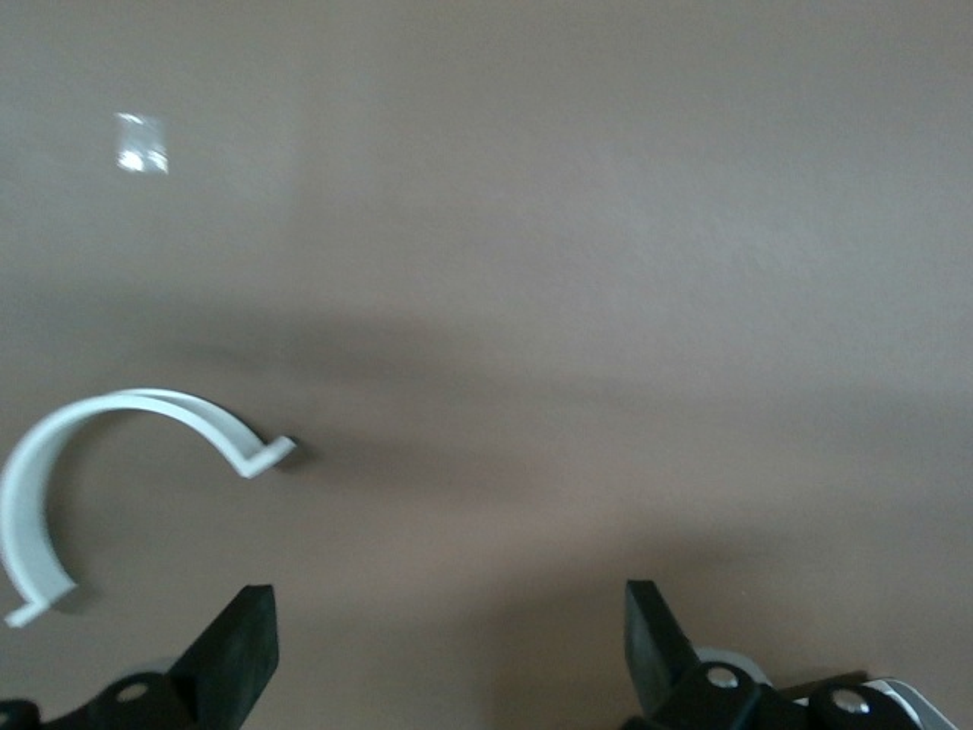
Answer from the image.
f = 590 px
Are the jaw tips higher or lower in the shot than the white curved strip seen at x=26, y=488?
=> lower
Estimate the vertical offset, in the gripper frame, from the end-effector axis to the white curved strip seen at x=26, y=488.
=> 0.024 m down
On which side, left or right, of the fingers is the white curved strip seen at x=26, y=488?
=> left
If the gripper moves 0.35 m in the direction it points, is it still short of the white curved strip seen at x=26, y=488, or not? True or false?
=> false
